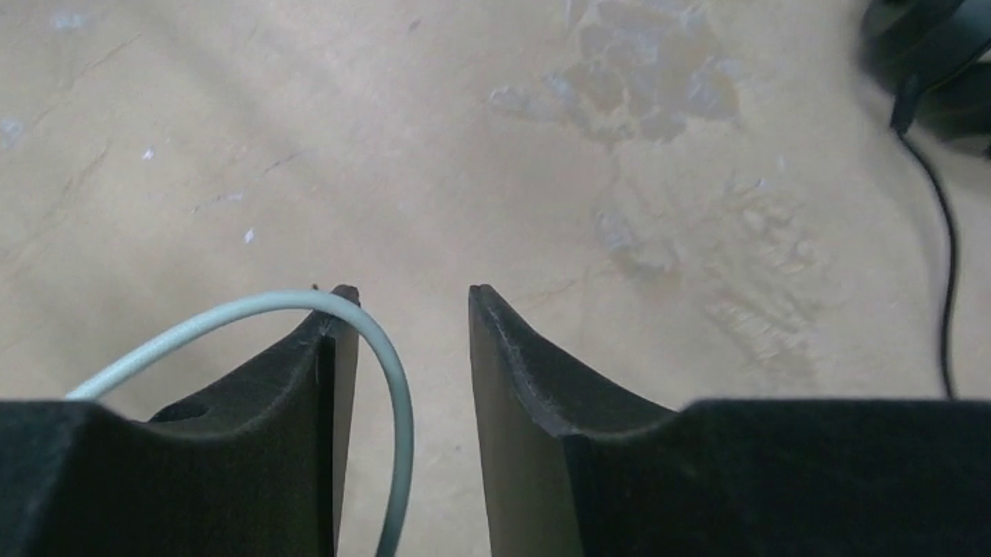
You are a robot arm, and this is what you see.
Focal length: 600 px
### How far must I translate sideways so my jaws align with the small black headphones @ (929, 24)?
18.8 centimetres right, more or less.

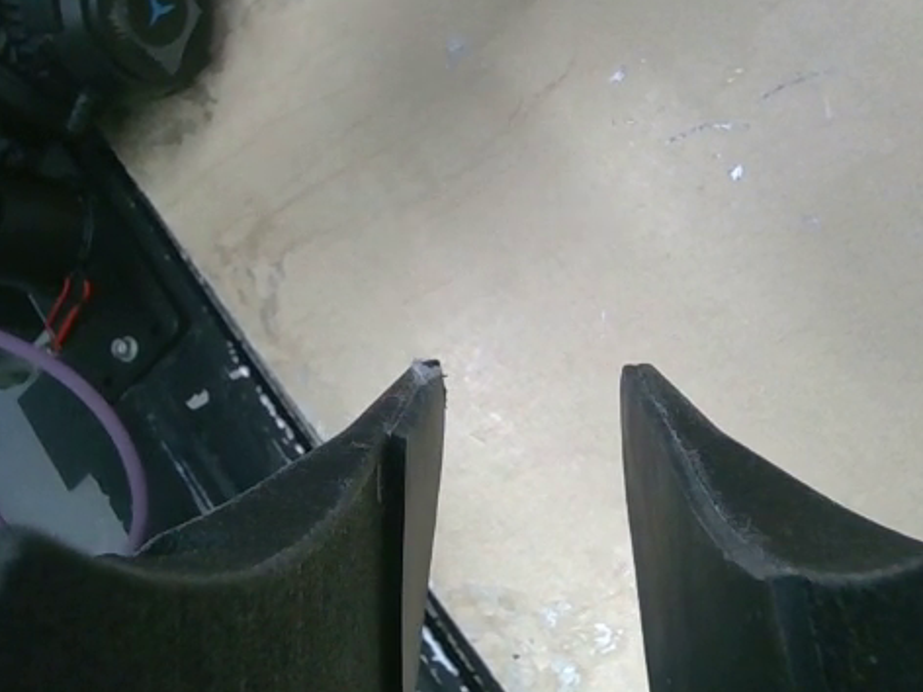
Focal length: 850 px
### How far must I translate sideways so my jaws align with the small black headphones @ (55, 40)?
22.3 centimetres left, more or less.

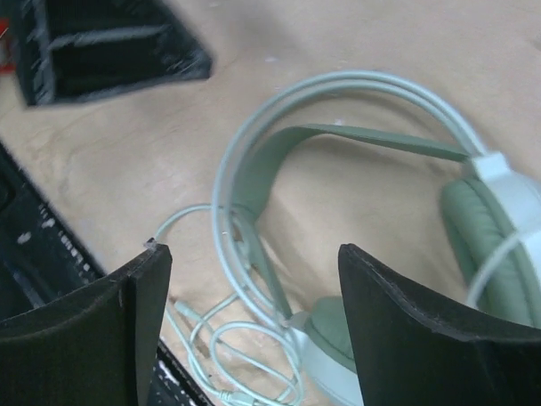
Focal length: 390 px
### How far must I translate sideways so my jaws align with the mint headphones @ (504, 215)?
12.5 centimetres right, more or less.

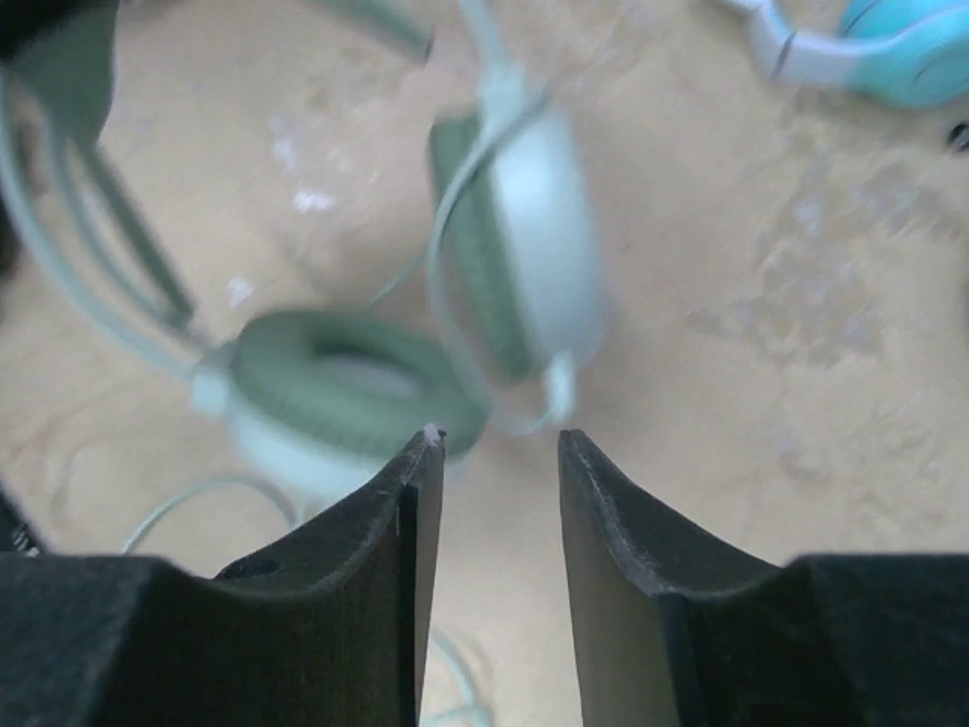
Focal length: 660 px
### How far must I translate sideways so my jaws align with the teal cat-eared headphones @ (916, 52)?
21.3 centimetres right, more or less.

